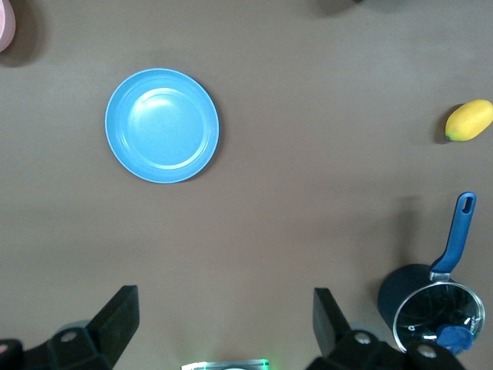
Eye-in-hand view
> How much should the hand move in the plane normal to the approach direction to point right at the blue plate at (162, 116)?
Left 0.142 m, up 0.142 m.
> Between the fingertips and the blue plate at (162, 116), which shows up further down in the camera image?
The fingertips.
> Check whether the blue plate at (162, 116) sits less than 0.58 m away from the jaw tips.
Yes.
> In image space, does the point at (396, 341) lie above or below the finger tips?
Below.
